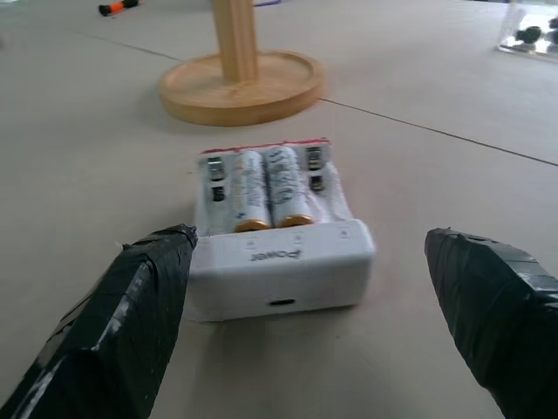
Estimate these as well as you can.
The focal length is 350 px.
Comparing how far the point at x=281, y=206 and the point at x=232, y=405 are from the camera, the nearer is the point at x=232, y=405.
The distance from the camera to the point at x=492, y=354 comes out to 0.068m.
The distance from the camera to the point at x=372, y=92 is 0.261m.
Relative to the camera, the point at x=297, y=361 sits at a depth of 0.107m.
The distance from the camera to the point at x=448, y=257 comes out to 0.088m.
